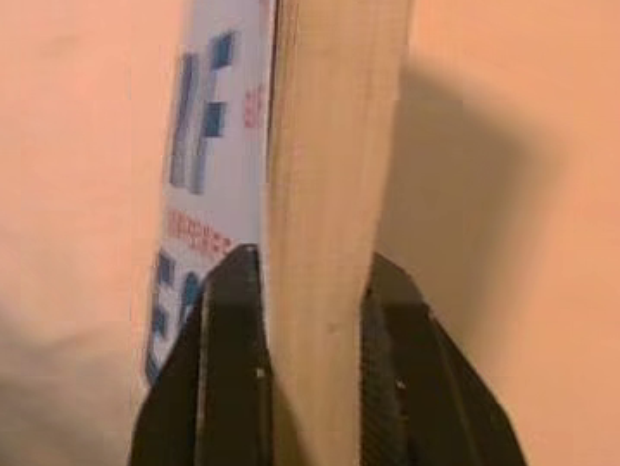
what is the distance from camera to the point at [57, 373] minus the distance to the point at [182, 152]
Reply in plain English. Close to 9.6 centimeters.
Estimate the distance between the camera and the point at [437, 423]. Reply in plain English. It's 7.6 centimeters away.
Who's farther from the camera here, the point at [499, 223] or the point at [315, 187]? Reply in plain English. Looks like the point at [499, 223].
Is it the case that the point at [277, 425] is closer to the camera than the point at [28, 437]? Yes
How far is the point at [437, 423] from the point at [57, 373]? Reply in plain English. Somewhere around 22.4 centimeters.
